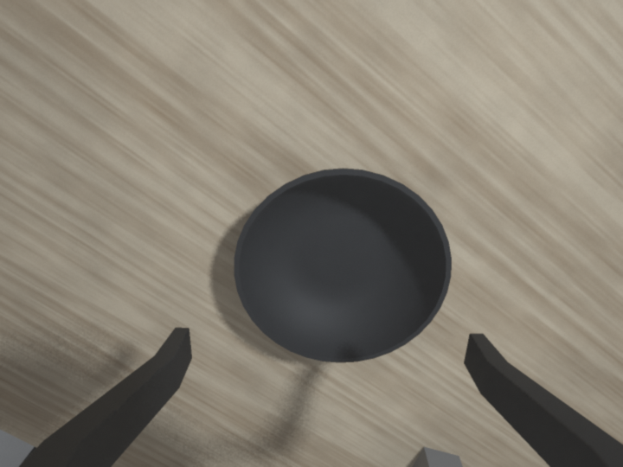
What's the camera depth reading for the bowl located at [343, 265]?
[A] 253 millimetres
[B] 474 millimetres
A
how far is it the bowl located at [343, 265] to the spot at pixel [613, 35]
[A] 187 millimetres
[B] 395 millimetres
A
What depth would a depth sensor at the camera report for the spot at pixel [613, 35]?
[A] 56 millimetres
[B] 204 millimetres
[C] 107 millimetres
B
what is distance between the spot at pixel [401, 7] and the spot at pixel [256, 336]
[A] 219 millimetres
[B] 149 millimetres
A
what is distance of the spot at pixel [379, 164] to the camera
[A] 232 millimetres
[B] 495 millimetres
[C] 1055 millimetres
A
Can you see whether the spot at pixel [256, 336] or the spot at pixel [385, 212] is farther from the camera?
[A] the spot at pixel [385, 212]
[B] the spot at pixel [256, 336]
B
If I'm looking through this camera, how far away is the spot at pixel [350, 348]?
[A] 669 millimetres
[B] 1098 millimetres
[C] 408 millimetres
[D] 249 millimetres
D
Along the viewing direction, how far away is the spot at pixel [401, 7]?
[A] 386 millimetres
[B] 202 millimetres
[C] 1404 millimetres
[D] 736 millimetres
B
